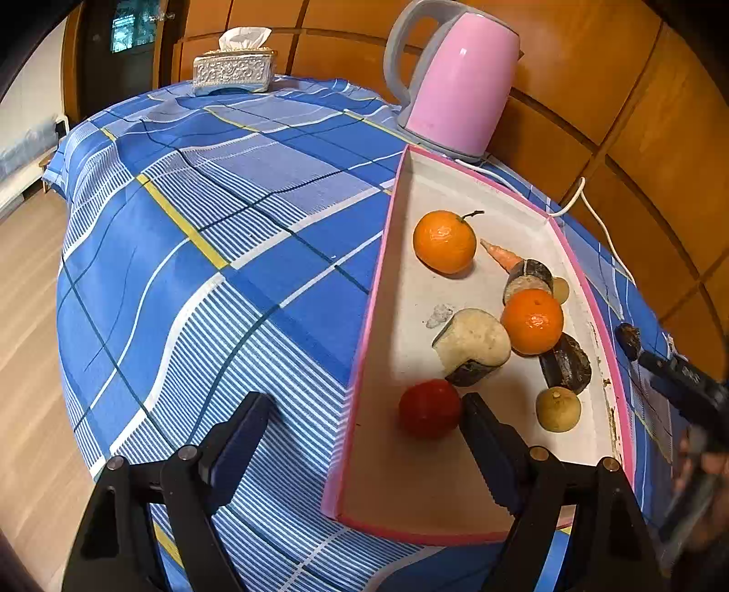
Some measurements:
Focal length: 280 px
How far away from the viewer does point column 377, row 441 sit? Roughly is fine. 0.11 metres.
Say how far point column 303, row 511 is from point column 176, row 335. Roughly is fine. 0.11 metres.
Can you tell how far point column 170, row 427 is from the camera? Roughly is fine. 0.12 metres.
Range to point column 454, row 475? Roughly is fine. 0.10 metres.
With point column 176, row 335 as zero, what's the depth of point column 571, row 182? Roughly is fine. 0.25 metres.
